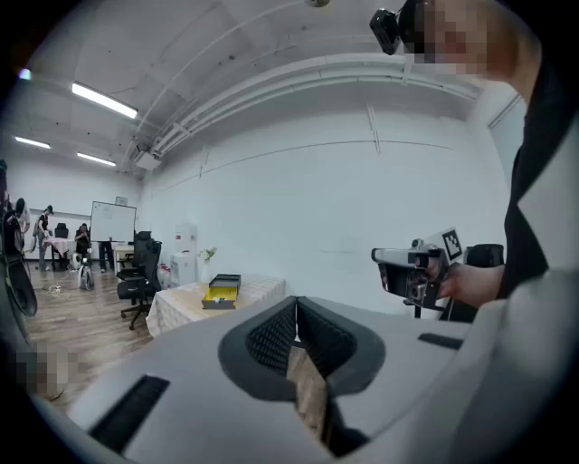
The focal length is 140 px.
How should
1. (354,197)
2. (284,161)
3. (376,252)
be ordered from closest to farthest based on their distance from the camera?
(376,252) → (354,197) → (284,161)

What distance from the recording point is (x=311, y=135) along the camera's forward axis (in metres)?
1.341

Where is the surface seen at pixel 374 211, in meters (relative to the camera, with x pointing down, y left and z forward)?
(-0.173, -0.736, 1.096)

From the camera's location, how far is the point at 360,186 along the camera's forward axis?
1.145m

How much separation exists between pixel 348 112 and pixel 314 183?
0.994 m

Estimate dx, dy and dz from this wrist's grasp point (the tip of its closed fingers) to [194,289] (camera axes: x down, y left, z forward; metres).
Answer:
(0.383, 0.731, 0.741)

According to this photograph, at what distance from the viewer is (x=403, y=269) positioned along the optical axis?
217mm

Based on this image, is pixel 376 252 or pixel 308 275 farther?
pixel 308 275

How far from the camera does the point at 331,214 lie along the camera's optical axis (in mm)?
1224

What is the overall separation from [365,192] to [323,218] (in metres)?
0.455

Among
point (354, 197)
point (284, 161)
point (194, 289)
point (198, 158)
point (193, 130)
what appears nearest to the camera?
point (194, 289)

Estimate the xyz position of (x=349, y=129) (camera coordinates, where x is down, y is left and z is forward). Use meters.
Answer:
(-1.095, -0.630, 1.200)

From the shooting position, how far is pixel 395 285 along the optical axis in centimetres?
23.3

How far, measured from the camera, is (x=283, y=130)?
4.822ft

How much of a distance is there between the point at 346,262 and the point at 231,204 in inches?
58.48

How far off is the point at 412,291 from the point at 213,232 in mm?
2009

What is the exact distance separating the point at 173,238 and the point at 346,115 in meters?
3.373

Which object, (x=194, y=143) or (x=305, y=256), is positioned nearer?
(x=305, y=256)

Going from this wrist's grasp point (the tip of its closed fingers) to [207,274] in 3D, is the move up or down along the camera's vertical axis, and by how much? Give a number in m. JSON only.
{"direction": "down", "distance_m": 0.304}

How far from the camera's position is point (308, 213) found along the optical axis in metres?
1.295

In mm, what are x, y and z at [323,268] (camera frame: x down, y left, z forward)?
(347, -299, 1216)

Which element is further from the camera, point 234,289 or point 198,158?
point 198,158

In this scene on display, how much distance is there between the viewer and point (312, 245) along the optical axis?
1264 millimetres

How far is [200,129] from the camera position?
1.559 m

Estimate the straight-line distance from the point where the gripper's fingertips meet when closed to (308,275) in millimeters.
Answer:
1215

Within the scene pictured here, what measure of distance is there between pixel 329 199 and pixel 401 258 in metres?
1.106

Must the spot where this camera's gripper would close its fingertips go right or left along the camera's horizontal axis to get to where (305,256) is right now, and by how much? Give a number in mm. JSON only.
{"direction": "right", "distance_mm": 129}
